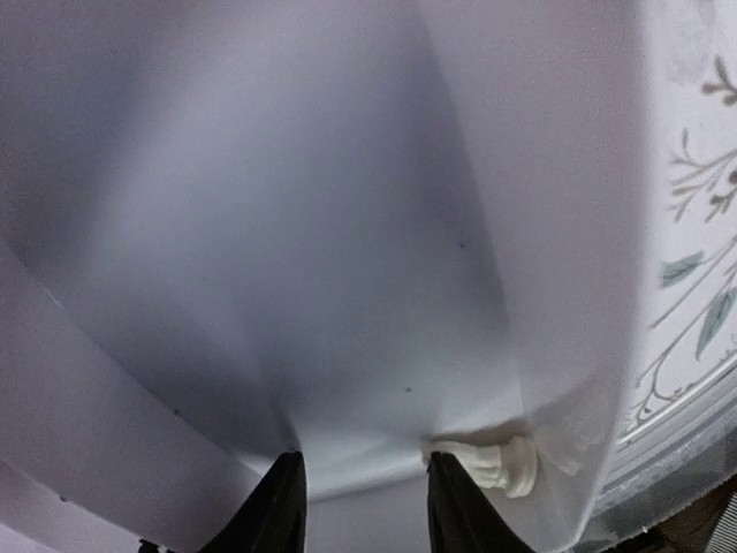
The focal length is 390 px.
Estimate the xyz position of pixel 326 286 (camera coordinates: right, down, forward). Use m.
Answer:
(-0.006, 0.002, 0.063)

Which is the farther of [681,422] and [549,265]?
[681,422]

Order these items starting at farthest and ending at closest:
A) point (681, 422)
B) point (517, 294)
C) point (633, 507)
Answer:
1. point (633, 507)
2. point (681, 422)
3. point (517, 294)

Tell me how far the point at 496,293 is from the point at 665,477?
0.25m

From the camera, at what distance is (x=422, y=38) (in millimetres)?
42

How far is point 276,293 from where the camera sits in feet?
0.21

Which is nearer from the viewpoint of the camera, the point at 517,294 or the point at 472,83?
the point at 472,83

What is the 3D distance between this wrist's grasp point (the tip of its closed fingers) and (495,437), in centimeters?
3.8

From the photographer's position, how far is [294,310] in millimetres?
65

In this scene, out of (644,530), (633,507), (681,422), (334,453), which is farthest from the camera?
(644,530)

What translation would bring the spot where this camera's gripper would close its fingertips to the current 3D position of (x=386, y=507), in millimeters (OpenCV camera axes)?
(6, 20, 11)

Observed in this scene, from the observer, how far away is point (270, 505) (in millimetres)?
68

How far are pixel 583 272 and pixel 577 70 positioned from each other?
3.8 centimetres

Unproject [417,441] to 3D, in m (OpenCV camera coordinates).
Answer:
(0.014, 0.045, 0.096)

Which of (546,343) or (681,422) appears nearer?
(546,343)

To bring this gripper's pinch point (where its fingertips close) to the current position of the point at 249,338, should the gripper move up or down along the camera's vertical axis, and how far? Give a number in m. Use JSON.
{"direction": "up", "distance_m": 0.040}

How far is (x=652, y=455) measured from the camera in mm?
149

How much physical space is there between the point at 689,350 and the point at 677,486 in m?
0.27

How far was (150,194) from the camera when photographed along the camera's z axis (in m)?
0.05

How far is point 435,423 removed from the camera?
9.1cm

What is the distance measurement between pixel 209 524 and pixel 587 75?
0.12 meters

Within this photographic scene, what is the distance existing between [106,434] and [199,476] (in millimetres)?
28

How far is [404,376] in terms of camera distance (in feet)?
0.26

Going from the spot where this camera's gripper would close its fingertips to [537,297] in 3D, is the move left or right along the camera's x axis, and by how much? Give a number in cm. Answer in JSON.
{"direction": "right", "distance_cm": 3.2}

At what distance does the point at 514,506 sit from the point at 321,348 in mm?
75

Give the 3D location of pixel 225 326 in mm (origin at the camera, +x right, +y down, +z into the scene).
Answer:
(-25, 10, 66)

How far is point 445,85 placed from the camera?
0.151ft
